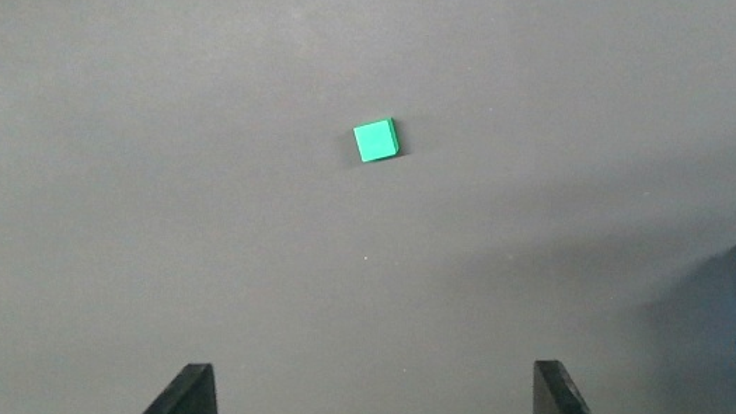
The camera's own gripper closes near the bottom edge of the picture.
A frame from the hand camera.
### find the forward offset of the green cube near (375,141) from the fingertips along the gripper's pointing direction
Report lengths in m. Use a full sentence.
Moving straight along its axis, the tool tip reaches the level of the green cube near (375,141) after 0.407 meters.

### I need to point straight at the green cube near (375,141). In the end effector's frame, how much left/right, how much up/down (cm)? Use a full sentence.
Aligning the claw with the green cube near (375,141) in the gripper's frame takes 2.8 centimeters to the left and 8.0 centimeters up.

